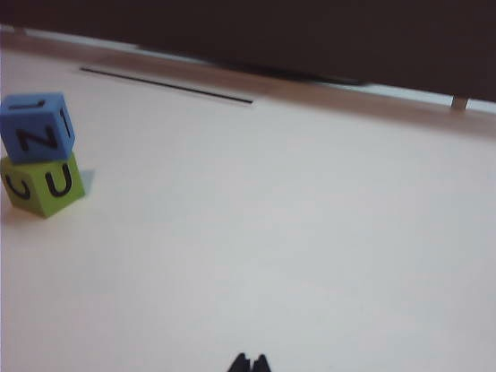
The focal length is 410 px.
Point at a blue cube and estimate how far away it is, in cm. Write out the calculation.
Position in the image: (37, 130)
Endpoints: (34, 93), (39, 160)
Apparent span = √((39 - 34)² + (160 - 93)²) = 67 px
True span ≈ 6.5 cm
Depth = focal length · true span / apparent span = 410 · 6.5 / 67 = 39.8 cm
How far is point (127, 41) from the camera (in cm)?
85.6
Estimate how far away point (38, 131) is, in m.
0.38
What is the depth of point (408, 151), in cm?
55.5
